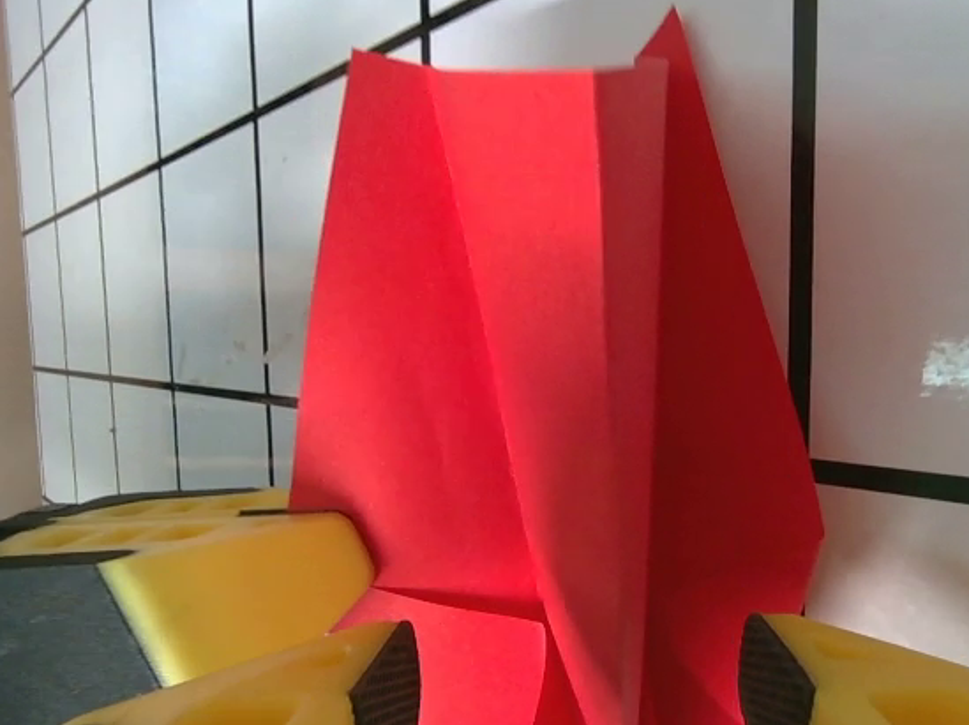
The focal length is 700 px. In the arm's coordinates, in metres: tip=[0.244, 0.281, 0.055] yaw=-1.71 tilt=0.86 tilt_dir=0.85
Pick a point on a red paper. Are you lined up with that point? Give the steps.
Red paper: pixel (632, 487)
Spot straight below the gripper: (721, 592)
Error right in the picture: about -0.013 m
Error up in the picture: about 0.017 m
Picture right, in the arm's axes = (cos(yaw), sin(yaw)) = (cos(-1.71), sin(-1.71)) = (-0.139, -0.990)
Picture up, in the arm's axes = (-sin(yaw), cos(yaw)) = (0.990, -0.139)
Move = error right * picture right + error up * picture up = -0.013 * (-0.139, -0.990) + 0.017 * (0.990, -0.139) = (0.019, 0.011) m
Target = tip + move = (0.244, 0.281) + (0.019, 0.011) = (0.263, 0.292) m
Length of the move = sqrt(0.019^2 + 0.011^2) = 0.022 m
Lined up (within 0.02 m)? 0.022 >= 0.02, so no
